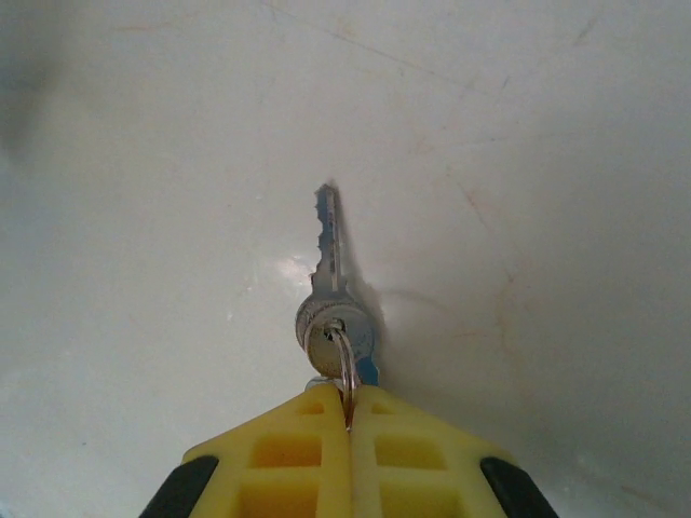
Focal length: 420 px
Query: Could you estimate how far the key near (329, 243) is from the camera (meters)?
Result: 0.099 meters
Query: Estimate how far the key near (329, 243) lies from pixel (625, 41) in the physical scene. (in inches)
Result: 2.6 inches
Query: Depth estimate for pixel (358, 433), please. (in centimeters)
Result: 7.1 centimeters
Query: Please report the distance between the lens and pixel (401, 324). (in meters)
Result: 0.097 meters
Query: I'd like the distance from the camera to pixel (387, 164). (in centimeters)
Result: 9.1 centimeters
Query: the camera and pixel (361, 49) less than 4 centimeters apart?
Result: no
